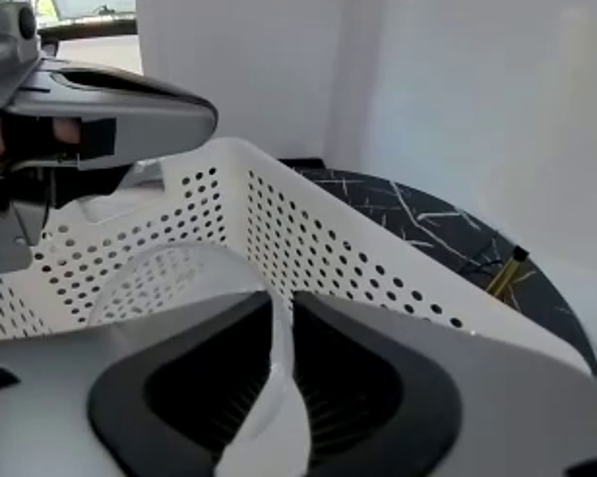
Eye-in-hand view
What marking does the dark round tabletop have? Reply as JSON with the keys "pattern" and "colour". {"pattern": "marble-like veins", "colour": "white"}
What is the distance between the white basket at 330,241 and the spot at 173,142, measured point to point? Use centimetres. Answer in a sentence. They're about 15.5 cm apart.
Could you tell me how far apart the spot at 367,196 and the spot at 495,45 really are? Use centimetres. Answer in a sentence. I get 41.6 cm.
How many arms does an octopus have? Eight arms
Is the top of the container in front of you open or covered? The top of the container is open.
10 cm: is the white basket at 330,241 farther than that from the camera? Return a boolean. True
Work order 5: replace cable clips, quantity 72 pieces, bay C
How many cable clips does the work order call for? 72 pieces
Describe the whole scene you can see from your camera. Your gripper is in the foreground, with a pale, translucent looped object at its jaws. Beyond it is a white basket with holes in its sides, on a dark round table with white veins. Another grey mechanical device reaches in from the left, and a pale wall is behind.
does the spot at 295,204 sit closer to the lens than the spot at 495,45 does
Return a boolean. True
